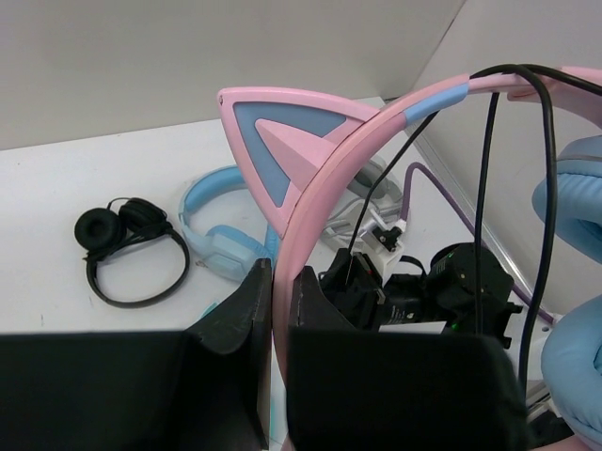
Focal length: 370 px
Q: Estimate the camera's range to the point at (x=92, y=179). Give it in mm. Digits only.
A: 638
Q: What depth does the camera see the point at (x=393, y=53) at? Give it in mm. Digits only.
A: 821
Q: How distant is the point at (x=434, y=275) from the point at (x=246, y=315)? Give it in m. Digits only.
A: 0.337
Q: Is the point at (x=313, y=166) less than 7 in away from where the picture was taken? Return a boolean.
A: true
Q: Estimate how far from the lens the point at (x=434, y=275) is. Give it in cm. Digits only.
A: 38.9
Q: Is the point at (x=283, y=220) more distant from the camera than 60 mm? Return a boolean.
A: true
